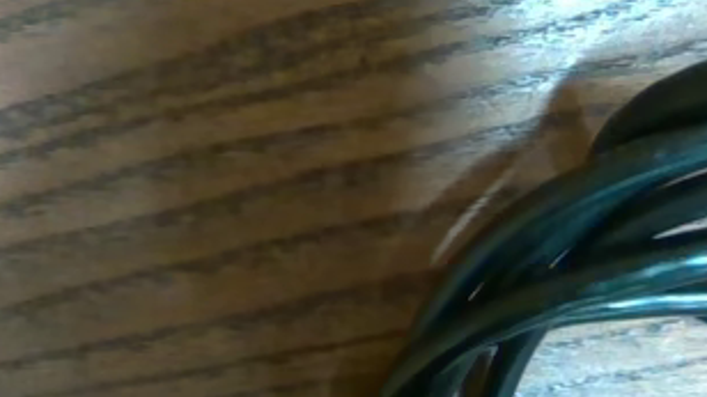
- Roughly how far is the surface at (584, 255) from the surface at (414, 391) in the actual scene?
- around 1.0 in
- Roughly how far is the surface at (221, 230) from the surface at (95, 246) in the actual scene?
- around 0.6 in
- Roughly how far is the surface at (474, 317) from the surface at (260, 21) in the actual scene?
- around 1.6 in
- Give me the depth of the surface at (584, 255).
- around 3.2 in
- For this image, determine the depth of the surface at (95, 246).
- around 3.6 in
